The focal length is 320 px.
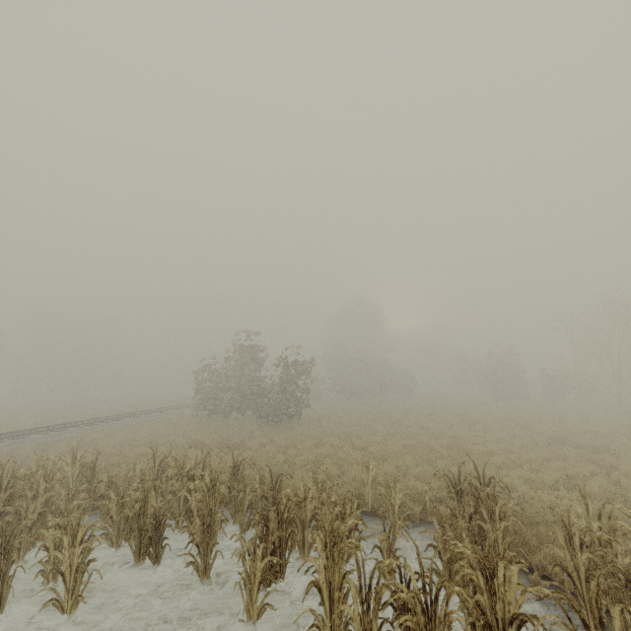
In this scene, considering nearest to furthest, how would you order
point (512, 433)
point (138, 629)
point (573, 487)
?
point (138, 629)
point (573, 487)
point (512, 433)

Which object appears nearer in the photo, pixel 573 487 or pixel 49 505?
pixel 49 505

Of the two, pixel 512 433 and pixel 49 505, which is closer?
pixel 49 505

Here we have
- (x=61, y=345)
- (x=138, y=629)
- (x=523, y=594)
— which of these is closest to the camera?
(x=523, y=594)

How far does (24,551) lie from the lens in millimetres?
6789

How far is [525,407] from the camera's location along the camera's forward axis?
97.9ft

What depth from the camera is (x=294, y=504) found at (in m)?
6.80

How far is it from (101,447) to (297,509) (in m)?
13.7

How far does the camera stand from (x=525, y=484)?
906cm

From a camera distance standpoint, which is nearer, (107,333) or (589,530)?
(589,530)

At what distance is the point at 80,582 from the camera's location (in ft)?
17.7

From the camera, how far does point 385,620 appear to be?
3.98 m

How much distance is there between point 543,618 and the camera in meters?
3.41

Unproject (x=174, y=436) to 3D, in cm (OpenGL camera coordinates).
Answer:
(-834, -712, -1859)

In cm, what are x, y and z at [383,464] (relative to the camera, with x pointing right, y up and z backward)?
(259, -573, -1209)

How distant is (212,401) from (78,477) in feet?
55.1

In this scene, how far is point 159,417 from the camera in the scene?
1076 inches

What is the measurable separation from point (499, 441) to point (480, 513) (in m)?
11.7

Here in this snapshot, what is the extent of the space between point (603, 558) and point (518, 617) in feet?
7.97

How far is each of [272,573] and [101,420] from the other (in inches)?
913

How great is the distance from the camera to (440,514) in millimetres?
5738
